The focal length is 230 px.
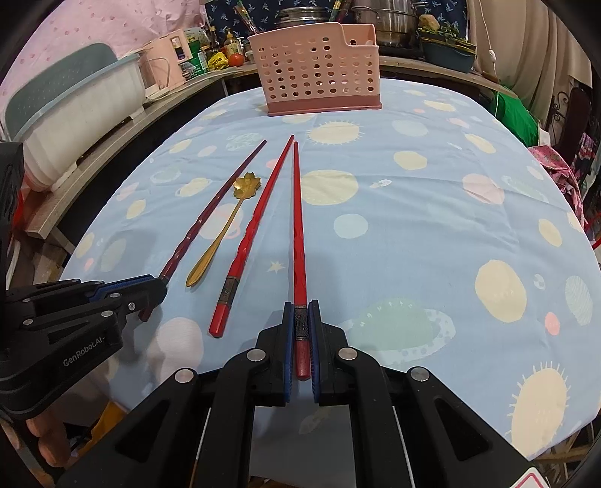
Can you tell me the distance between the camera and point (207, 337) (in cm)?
12.8

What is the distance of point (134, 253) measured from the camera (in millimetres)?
186

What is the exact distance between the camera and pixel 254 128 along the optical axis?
0.30m

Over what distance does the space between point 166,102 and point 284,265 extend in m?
0.54

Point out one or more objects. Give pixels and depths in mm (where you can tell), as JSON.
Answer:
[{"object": "bright red chopstick", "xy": [299, 225], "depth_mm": 166}, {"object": "spoon", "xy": [216, 244], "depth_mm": 172}, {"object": "white dish tub", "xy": [75, 113]}]

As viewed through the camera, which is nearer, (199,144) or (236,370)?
(236,370)

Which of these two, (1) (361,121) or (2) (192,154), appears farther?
(2) (192,154)

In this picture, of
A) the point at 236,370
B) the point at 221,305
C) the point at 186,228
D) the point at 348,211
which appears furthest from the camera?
the point at 186,228

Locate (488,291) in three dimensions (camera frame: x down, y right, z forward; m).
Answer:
(0.025, 0.119, 0.112)

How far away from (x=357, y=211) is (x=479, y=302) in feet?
0.36

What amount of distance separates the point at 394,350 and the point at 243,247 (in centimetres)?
11.7

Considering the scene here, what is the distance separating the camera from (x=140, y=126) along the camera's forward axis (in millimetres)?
338

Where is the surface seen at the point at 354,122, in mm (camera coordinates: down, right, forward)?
(-170, 69, 265)

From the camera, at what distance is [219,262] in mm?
161

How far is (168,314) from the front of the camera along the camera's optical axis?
0.14 metres

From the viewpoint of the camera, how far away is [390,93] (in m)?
0.35

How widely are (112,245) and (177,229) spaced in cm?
10.5

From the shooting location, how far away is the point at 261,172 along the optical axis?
222 mm
